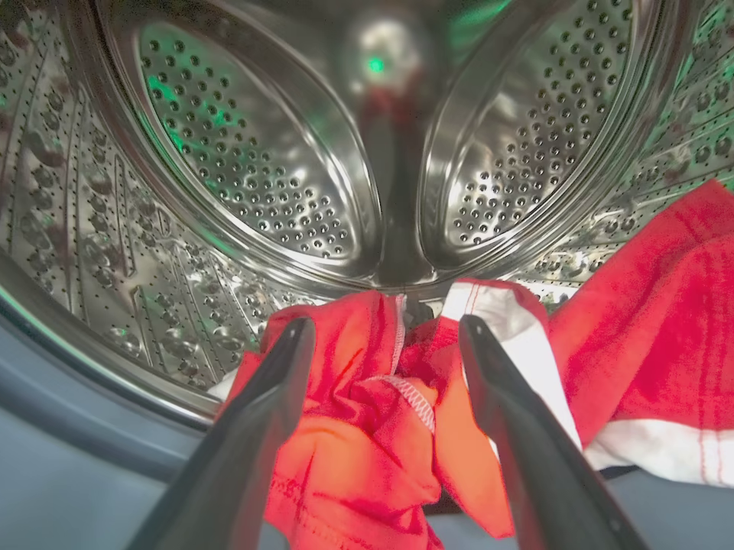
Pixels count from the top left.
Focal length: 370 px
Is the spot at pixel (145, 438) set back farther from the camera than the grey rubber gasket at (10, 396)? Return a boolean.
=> True
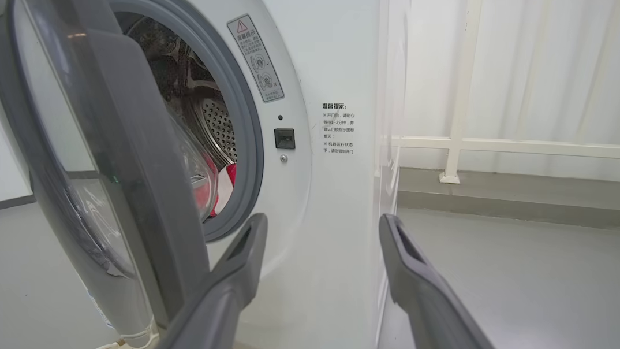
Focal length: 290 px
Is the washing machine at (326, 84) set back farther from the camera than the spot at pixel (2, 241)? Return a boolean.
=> False
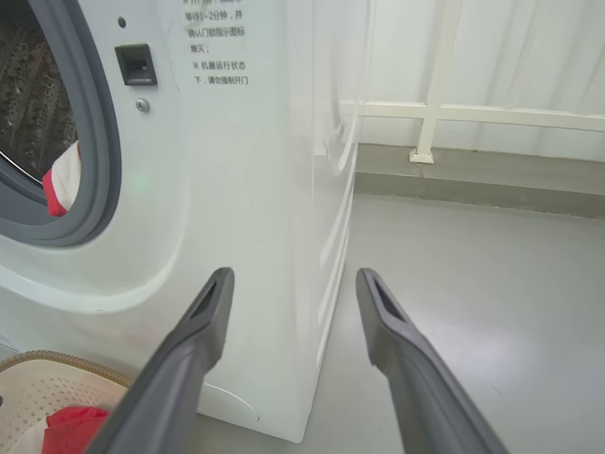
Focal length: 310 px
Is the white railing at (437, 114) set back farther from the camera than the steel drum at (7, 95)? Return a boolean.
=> True
